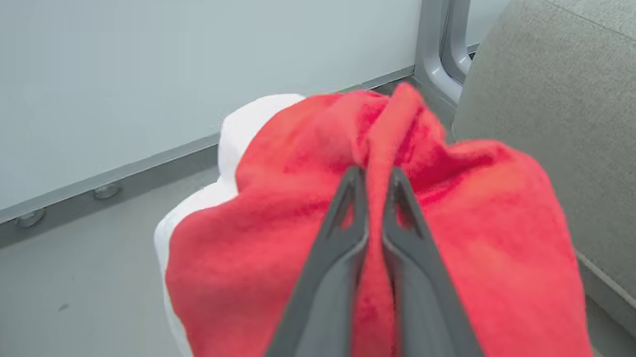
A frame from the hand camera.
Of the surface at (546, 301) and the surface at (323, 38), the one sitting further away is the surface at (323, 38).
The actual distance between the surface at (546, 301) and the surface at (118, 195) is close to 0.655 m.
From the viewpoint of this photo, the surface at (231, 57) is 0.536 m away.
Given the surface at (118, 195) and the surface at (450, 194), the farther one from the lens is the surface at (118, 195).
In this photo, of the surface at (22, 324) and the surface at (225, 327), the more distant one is the surface at (22, 324).
